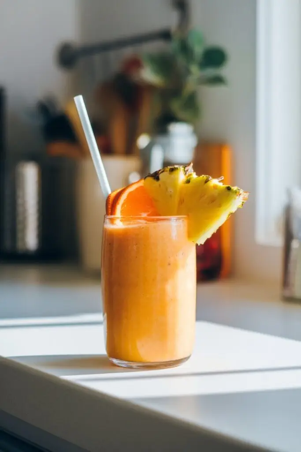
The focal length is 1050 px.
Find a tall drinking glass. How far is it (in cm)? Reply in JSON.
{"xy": [149, 290], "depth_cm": 87.6}
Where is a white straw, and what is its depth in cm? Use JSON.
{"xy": [93, 145], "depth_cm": 91.4}
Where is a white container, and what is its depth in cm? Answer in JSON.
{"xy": [97, 204], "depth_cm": 157.5}
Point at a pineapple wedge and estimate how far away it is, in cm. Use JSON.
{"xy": [193, 199], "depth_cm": 88.0}
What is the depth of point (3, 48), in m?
1.827
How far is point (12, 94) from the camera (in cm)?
184.7
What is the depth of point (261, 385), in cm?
82.8
